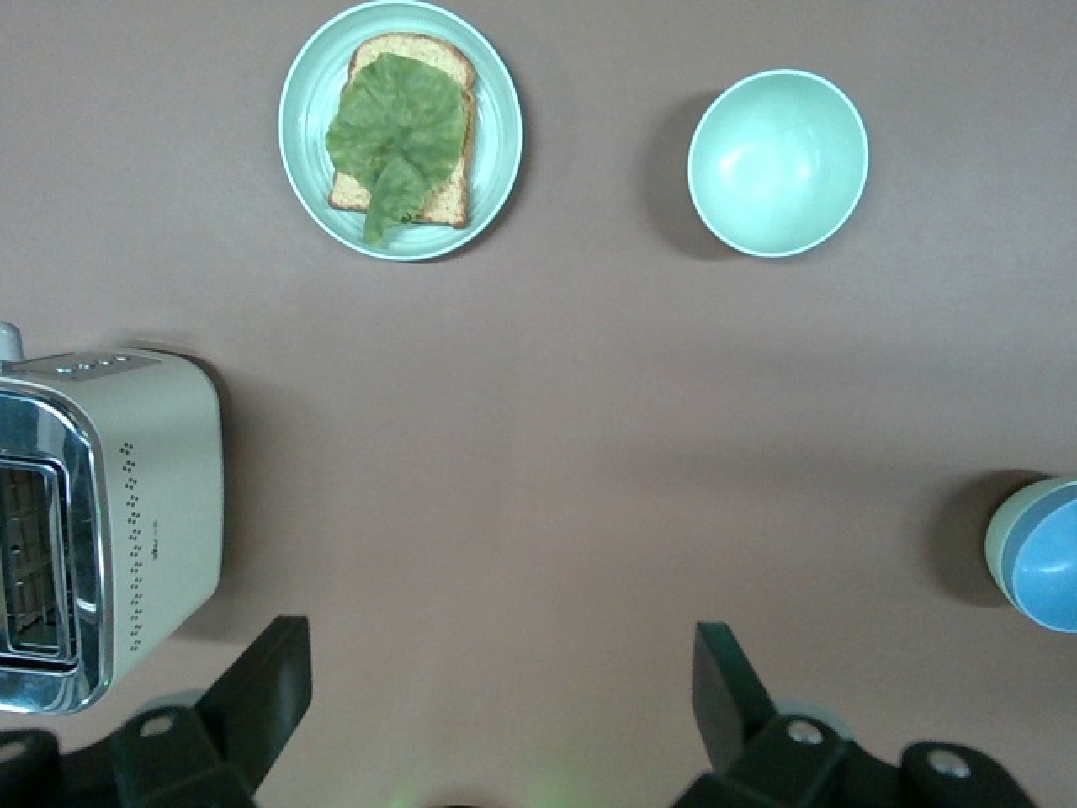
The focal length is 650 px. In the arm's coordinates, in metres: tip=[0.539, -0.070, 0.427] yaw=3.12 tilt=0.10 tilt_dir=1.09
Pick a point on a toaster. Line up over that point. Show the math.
Toaster: pixel (110, 433)
Going straight down, the gripper lands at: (553, 395)
Offset right in the image ~ -0.304 m
Offset up in the image ~ 0.001 m
Image right, in the arm's axes = (cos(yaw), sin(yaw)) = (cos(3.12), sin(3.12)) = (-1.000, 0.022)
Image up, in the arm's axes = (-sin(yaw), cos(yaw)) = (-0.022, -1.000)
Move = offset right * image right + offset up * image up = -0.304 * (-1.000, 0.022) + 0.001 * (-0.022, -1.000) = (0.304, -0.008) m
Target = tip + move = (0.539, -0.070) + (0.304, -0.008) = (0.843, -0.078) m
Distance to move = sqrt(0.304**2 + (-0.008)**2) = 0.304 m
Already lined up (within 0.02 m)? 0.304 >= 0.02, so no
